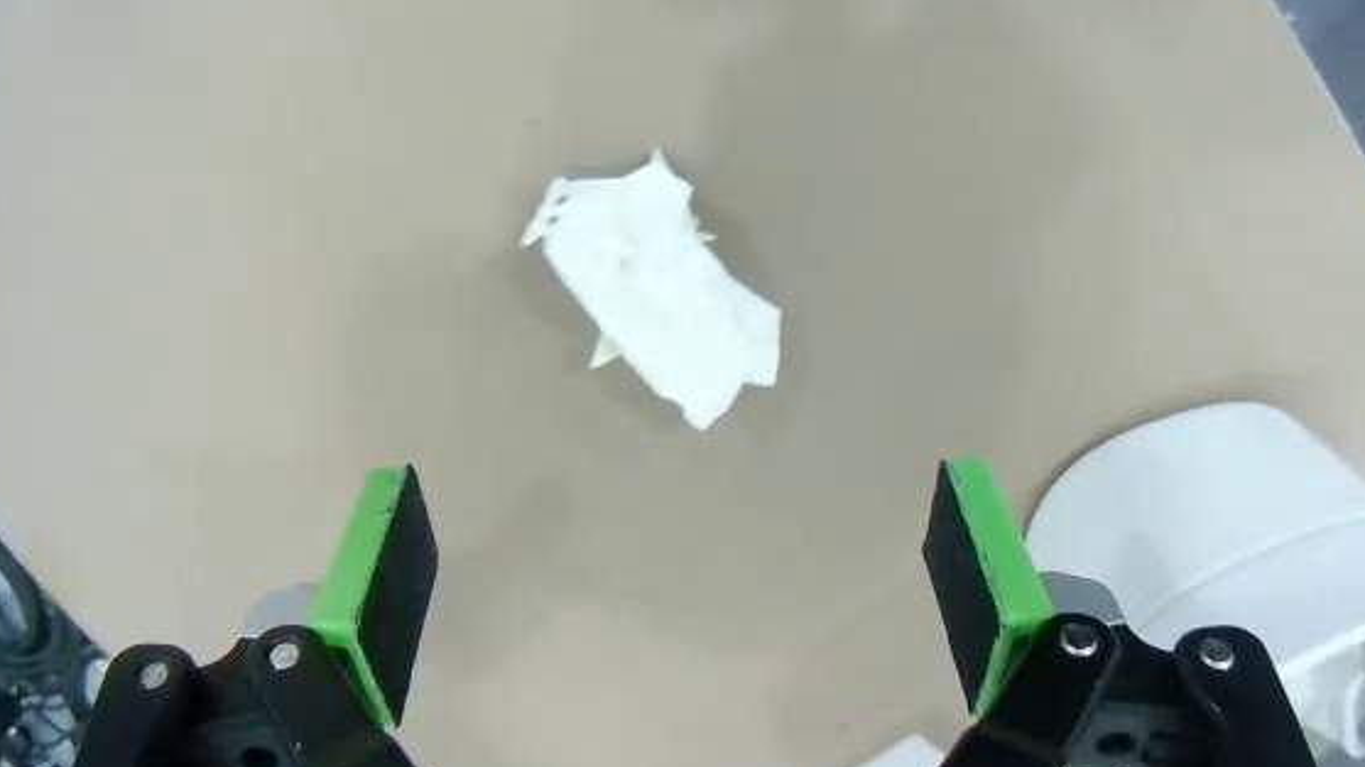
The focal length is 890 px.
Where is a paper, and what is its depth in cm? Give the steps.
Pixel: (623, 246)
Edge pixels: (573, 179), (731, 404)
Apparent span = sqrt((731 - 573)**2 + (404 - 179)**2) = 275 px
Actual span ~ 8.6 cm
Distance = focal length * actual span / apparent span = 890 * 8.6 / 275 = 27.8 cm
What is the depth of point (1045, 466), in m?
0.31
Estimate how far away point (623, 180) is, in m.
0.27
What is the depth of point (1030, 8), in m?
0.26
